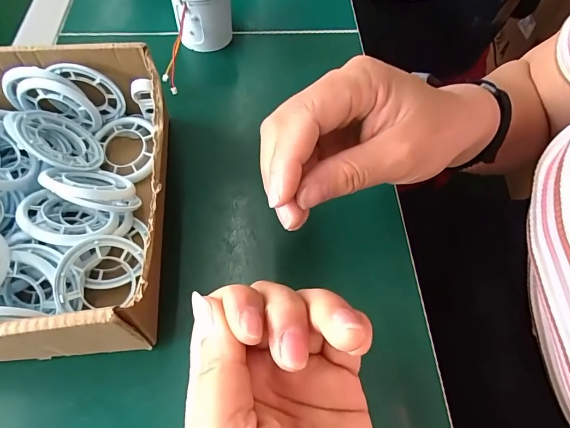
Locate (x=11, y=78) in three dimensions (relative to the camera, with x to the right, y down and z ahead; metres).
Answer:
(-0.190, -0.094, 0.270)

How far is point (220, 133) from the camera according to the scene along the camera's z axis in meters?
0.357

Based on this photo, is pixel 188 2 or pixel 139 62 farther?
pixel 188 2

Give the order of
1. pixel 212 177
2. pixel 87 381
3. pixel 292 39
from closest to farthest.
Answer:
pixel 87 381, pixel 212 177, pixel 292 39

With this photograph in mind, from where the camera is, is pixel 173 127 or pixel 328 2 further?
pixel 328 2

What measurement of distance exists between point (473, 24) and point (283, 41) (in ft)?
1.440

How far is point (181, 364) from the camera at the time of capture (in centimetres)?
23.6

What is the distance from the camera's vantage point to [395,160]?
0.202m

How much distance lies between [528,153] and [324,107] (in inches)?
10.21

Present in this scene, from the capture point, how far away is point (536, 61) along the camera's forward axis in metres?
0.353

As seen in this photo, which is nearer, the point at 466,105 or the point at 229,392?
the point at 229,392

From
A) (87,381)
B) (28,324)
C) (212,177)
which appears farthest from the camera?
(212,177)

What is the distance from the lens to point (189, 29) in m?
0.363

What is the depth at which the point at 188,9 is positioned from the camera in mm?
345

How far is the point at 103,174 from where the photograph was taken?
0.914ft

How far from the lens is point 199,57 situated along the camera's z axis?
1.240 feet

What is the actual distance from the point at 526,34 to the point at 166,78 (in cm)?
116.7

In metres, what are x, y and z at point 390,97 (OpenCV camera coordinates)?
(0.052, -0.058, 0.202)

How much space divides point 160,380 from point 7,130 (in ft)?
0.626

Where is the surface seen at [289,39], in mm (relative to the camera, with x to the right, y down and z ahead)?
(4, -176, 403)

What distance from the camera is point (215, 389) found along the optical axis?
0.146 meters

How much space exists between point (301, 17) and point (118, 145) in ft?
1.789

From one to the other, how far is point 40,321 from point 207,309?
3.03 inches
